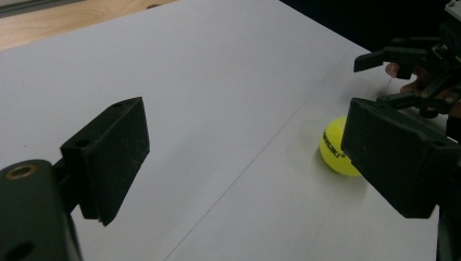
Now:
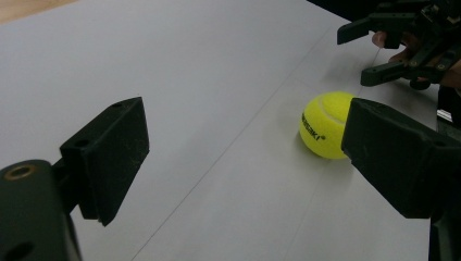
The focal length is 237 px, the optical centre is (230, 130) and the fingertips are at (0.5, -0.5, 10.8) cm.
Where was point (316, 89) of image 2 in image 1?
[334, 111]
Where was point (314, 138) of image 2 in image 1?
[335, 156]
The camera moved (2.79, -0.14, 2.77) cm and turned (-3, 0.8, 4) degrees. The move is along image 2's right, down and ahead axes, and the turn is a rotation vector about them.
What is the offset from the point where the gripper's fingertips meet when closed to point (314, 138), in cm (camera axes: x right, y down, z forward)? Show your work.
Same point in image 1: (335, 156)
Lens distortion: small
Without the rotation = (335, 156) rotated by (3, -0.8, -4) degrees = (332, 136)
Disparity in x = 332 − 314 = 18 px
Pixels from centre = 332 − 230 = 102 px
Depth = (focal length × move right − pixels from centre × move ahead) ÷ disparity = (237 × 2.79 − 102 × 2.77) ÷ 18 = (661.23 − 282.54) ÷ 18 = 378.69 ÷ 18 = 21.0 cm
Right of the camera = (x − centre x) × depth ÷ focal length = (314 − 230) × 21.0 ÷ 237 = 7.4 cm
Down from the camera = (y − centre y) × depth ÷ focal length = (138 − 130) × 21.0 ÷ 237 = 0.7 cm
Offset = (right, down, depth) − fingertips = (7.4, 0.7, 21.0) − (0.5, -0.5, 10.8) = (6.9, 1.2, 10.2) cm
Would the fingertips close on that exact spot? no
